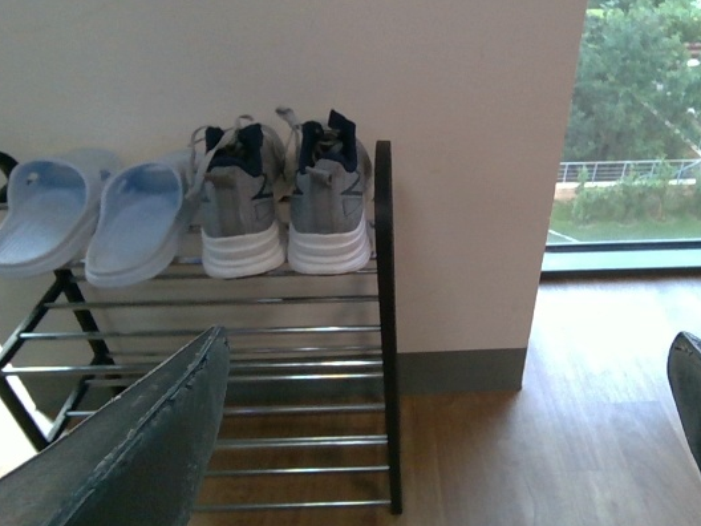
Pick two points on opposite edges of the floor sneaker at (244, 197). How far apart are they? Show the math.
Physical size ≈ 7.4 cm
Endpoints: (201, 197), (278, 197)
Size in pixels = 278 - 201 = 77 px
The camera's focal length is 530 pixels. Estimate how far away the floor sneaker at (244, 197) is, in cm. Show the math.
Depth = focal length · physical size / size in pixels = 530 · 7.4 / 77 = 50.9 cm
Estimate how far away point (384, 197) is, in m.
0.528
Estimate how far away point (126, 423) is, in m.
0.071
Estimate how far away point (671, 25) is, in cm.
96.5
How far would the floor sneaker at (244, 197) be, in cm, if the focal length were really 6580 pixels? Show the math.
Depth = focal length · physical size / size in pixels = 6580 · 7.4 / 77 = 632.4 cm
